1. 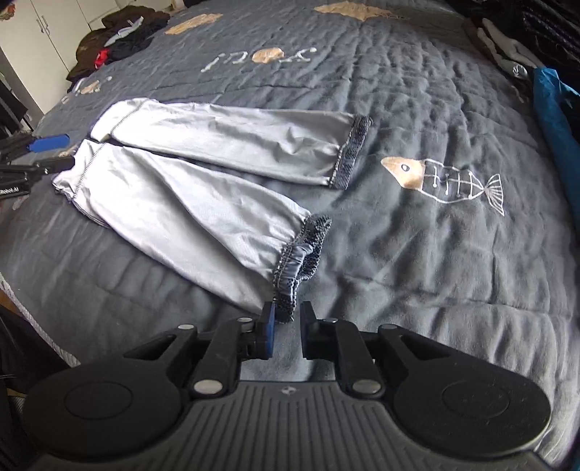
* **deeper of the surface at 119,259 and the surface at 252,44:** The surface at 252,44
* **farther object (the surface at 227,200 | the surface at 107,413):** The surface at 227,200
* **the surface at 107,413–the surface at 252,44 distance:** 23 in
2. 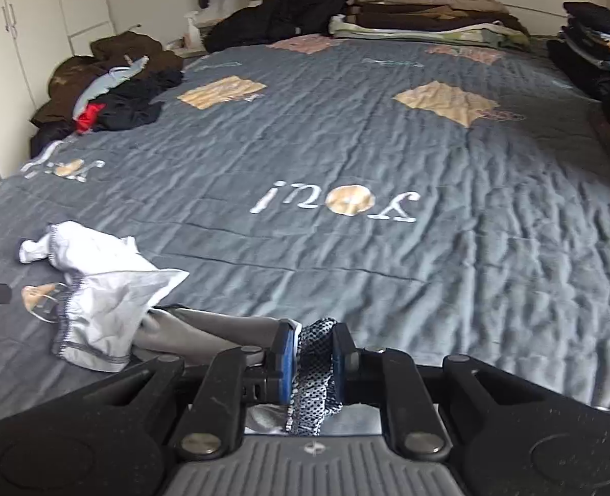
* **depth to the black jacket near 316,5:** 47 in
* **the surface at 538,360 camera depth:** 11 in
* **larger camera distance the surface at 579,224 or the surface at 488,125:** The surface at 488,125
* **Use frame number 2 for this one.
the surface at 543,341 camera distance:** 11 in
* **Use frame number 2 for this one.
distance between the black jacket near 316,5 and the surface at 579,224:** 48 in
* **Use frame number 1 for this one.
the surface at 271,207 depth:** 9 in
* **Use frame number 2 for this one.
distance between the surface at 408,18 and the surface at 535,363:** 49 in
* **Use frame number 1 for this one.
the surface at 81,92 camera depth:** 21 in
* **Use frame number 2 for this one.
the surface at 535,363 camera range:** 11 in
